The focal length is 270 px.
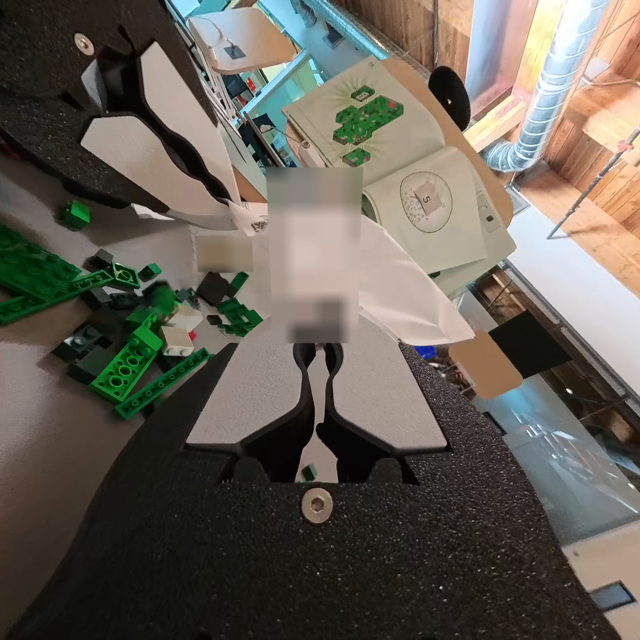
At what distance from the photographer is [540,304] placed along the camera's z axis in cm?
330.4

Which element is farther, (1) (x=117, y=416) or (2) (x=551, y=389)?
(2) (x=551, y=389)

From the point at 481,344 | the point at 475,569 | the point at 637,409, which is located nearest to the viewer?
the point at 475,569

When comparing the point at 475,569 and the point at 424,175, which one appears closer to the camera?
the point at 475,569

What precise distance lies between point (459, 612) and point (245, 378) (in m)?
0.064

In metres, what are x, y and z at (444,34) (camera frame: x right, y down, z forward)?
(1.644, -3.775, 3.546)

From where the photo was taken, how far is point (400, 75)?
428 mm

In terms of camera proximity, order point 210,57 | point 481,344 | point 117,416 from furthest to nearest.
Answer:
1. point 481,344
2. point 210,57
3. point 117,416

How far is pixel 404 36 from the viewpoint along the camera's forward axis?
166.72 inches

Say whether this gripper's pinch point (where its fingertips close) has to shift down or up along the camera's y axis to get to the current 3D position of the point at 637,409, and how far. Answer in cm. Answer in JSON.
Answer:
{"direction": "down", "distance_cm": 95.9}

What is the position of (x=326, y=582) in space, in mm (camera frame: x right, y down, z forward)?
(1, 40, 41)

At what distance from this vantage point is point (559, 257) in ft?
10.599

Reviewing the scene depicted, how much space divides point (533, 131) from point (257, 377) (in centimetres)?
326.4

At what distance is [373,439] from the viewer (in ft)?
0.213

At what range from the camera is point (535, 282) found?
330.7cm

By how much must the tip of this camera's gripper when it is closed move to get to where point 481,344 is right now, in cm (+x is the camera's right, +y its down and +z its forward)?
(89.3, 14.3, 134.0)

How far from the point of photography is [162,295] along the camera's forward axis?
0.589 feet

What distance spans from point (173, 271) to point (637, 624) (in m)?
4.891

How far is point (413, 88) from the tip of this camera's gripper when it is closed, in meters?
0.481

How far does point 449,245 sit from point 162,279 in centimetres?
35.3

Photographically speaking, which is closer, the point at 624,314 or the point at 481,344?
the point at 481,344

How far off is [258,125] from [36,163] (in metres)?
4.759

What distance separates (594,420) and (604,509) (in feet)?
2.842

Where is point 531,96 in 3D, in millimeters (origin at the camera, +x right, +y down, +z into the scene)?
(1863, -1968, 2368)

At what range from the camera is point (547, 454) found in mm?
3024

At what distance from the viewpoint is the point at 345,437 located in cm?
6.9

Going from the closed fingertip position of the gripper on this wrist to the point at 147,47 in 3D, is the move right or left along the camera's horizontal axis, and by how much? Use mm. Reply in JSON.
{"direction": "left", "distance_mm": 77}
